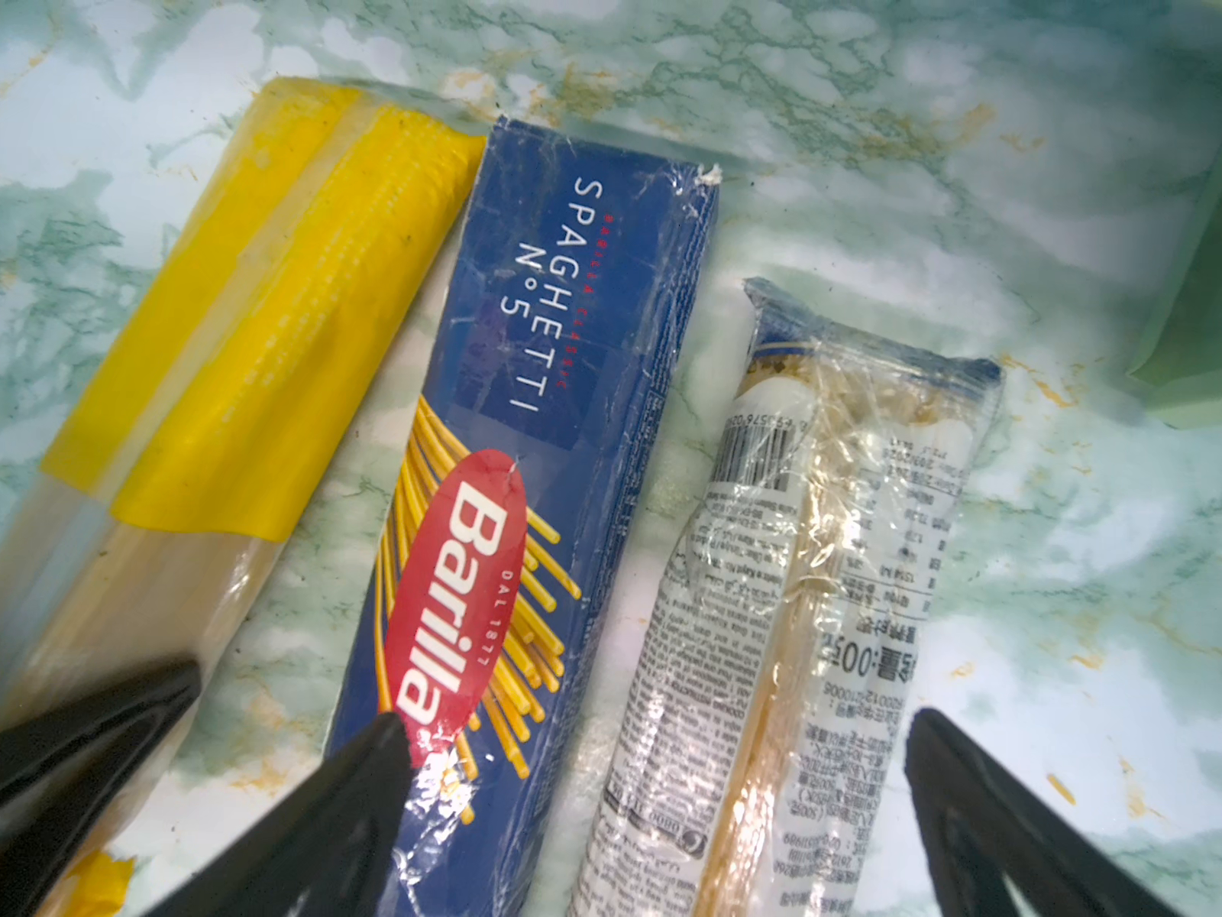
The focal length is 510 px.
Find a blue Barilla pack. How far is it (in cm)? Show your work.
Location: (571, 291)
Endpoints: (392, 502), (618, 561)
Span in the image = sqrt((618 - 392)**2 + (561 - 502)**2) = 234 px
Actual span ~ 6.9 cm
Distance = focal length * actual span / span in the image = 510 * 6.9 / 234 = 15.0 cm
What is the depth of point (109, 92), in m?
0.211
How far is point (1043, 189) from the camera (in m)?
0.179
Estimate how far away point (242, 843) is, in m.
0.071
